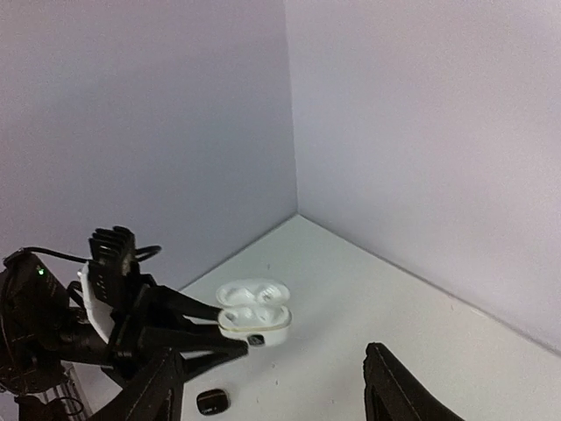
In which direction and by how much should the end effector translate sideways to align with the charging case at x=256, y=316? A rough figure will do. Write numbers in words.

One centimetre left

Distance, please: fingertips to the lid at x=261, y=291. A rough figure will do. Write numbers in words.

Twelve centimetres

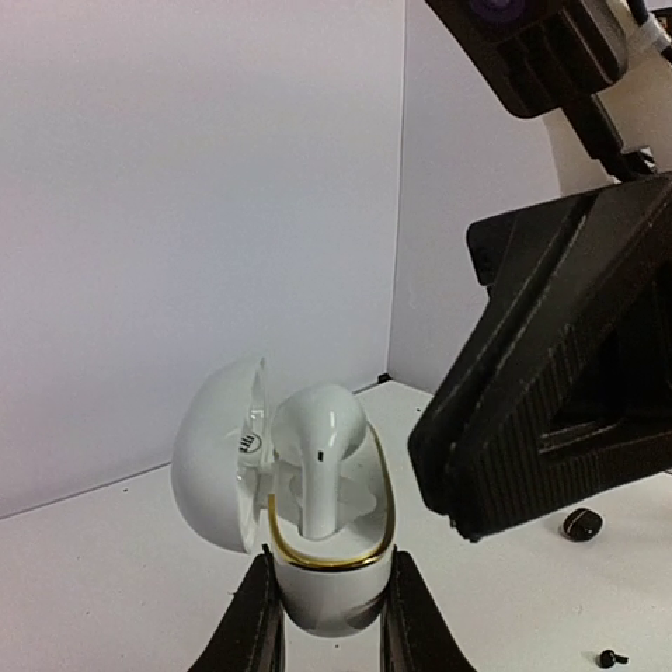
In which direction and by how much should the end effector translate sideways to align with the lid at x=222, y=445? A rough figure will do. Write numbers in words.

Two centimetres left

Distance, please: fingertips to the earbud at x=317, y=428. A rough figure will do. Write numbers in words.

Three centimetres

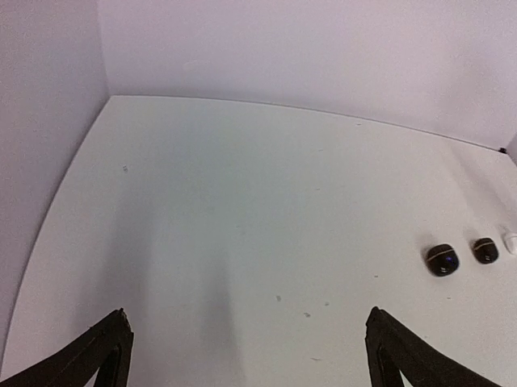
In which direction and by how much should the end effector translate sideways to align with the small black earbud at x=442, y=261? A rough figure will do. Write numbers in words.

Twenty-six centimetres right

